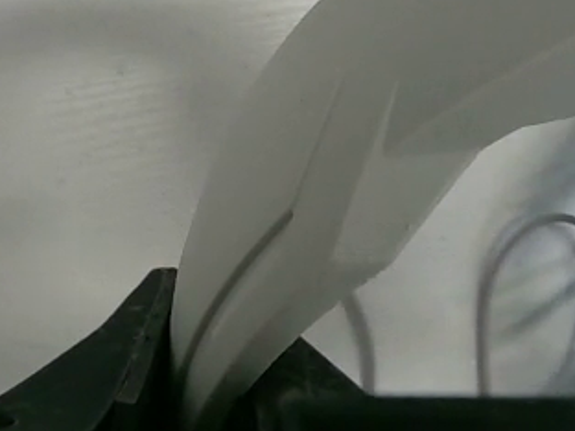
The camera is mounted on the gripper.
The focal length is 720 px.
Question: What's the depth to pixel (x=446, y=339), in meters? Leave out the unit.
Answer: 0.346

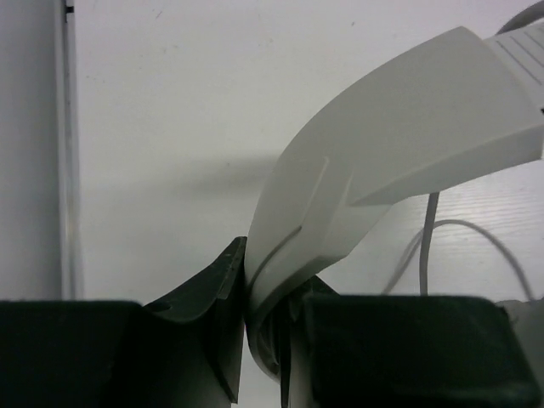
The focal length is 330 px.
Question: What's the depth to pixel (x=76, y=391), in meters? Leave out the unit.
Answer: 0.029

